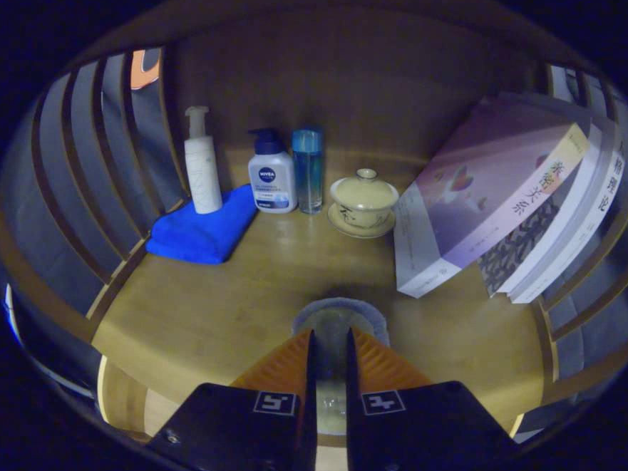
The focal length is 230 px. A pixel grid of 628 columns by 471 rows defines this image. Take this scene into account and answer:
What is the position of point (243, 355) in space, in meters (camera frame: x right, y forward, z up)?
(-0.064, 0.167, -0.118)

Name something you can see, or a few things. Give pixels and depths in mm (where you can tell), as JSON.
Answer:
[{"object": "folded blue cloth", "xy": [204, 229], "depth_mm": 270}, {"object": "dark-capped white bottle", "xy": [271, 174], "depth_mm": 274}, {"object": "wooden countertop", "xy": [214, 314], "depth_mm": 199}, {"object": "saucer", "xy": [361, 232], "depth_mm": 264}, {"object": "clear blue bottle", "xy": [307, 169]}, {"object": "white pump bottle", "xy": [202, 167], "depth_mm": 284}]

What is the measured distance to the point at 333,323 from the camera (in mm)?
139

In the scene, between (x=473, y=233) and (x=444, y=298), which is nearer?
(x=473, y=233)

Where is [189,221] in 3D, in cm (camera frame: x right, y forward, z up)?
(-17.4, 28.6, 2.3)

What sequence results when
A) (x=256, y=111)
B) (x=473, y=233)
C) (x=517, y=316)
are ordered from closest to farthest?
1. (x=473, y=233)
2. (x=517, y=316)
3. (x=256, y=111)

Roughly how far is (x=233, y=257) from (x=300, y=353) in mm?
181

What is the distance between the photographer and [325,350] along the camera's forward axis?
0.122 metres

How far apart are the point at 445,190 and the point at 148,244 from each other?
377 mm

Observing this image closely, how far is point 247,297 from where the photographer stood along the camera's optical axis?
0.216 m

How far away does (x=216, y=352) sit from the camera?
0.548 feet

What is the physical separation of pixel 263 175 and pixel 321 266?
147 millimetres

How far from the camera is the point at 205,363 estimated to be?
157 millimetres

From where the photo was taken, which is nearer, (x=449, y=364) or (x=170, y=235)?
(x=449, y=364)

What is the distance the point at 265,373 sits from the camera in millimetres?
84

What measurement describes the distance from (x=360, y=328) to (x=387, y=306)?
0.074 m

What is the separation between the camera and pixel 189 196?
0.358m

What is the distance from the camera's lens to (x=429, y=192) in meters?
0.224
